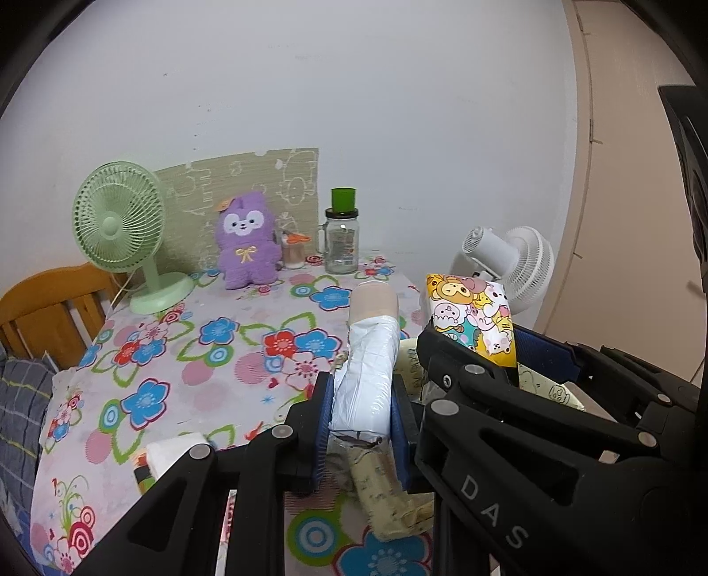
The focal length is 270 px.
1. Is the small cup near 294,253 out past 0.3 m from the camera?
Yes
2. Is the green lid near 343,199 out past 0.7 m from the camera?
No
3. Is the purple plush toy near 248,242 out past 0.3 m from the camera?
Yes
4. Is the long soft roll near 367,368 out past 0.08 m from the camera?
Yes
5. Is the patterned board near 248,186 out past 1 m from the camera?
No
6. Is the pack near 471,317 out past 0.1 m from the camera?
Yes
